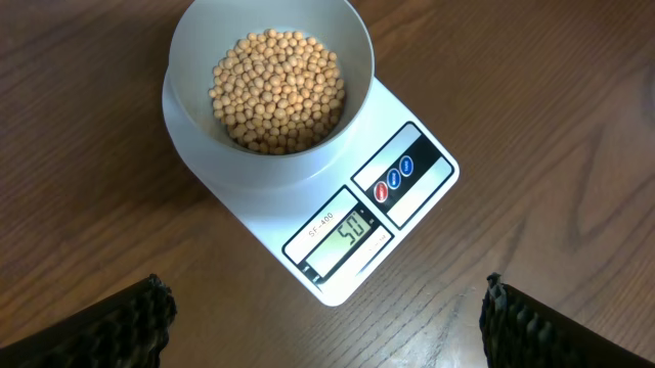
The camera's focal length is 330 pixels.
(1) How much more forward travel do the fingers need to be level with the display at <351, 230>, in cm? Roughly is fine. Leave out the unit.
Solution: 14
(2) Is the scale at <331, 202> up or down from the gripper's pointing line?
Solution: down
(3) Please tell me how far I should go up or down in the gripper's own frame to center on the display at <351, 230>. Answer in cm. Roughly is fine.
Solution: 7 down
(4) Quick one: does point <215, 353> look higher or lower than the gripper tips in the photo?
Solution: Lower.
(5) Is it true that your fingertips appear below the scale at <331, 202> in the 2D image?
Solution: Yep.
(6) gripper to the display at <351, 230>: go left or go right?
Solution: right
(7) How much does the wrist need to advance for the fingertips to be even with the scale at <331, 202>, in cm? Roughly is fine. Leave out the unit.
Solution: 15
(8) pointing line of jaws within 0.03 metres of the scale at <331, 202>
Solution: Nope.
